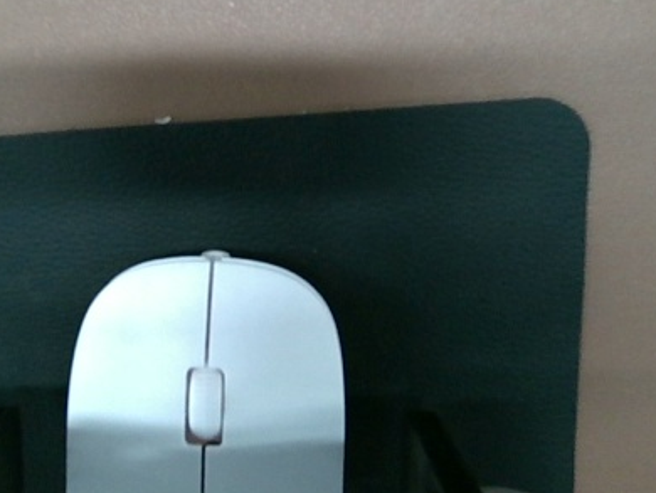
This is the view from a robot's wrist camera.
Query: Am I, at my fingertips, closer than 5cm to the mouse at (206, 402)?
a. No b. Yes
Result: b.
